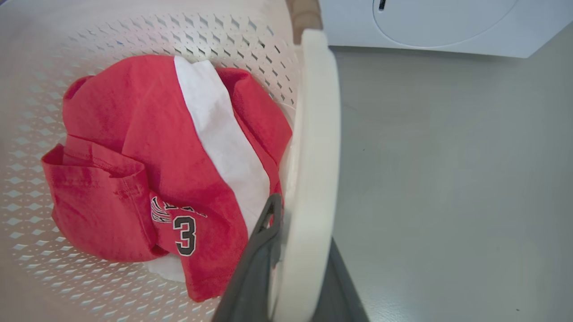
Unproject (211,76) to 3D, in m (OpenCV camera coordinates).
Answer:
(-0.054, -0.061, 0.157)

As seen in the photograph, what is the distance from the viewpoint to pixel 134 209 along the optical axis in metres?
0.162

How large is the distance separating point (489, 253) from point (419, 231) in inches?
2.28

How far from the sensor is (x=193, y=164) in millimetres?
163

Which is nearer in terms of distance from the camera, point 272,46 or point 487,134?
point 272,46

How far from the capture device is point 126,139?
16.4 centimetres

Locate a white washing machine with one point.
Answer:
(425, 27)

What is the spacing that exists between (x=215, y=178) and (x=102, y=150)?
0.302 feet

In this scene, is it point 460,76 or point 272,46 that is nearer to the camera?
point 272,46

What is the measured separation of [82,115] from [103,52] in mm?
55

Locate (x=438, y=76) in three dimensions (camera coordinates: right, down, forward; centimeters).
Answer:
(14.5, -8.0, 20.2)

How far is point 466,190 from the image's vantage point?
0.191 metres

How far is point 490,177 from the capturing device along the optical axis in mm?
186

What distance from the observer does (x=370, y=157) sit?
210mm

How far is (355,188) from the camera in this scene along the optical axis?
0.209 meters

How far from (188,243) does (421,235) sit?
202 mm

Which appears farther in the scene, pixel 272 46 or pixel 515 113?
pixel 515 113

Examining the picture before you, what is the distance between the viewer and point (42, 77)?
17.3 cm
